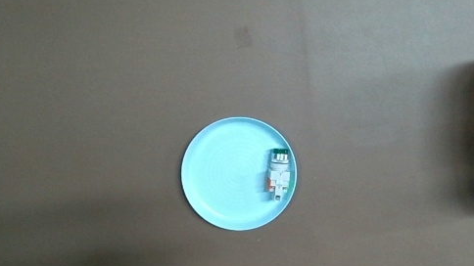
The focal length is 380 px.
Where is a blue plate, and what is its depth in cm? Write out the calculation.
Location: (227, 156)
Endpoints: (238, 116), (238, 230)
Size in pixels = 230 − 116 = 114 px
Actual size ≈ 18.6 cm
Distance = focal length × actual size / size in pixels = 380 × 18.6 / 114 = 62.0 cm
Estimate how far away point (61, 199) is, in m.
0.629
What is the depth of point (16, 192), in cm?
62.6
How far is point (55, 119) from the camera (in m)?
0.607
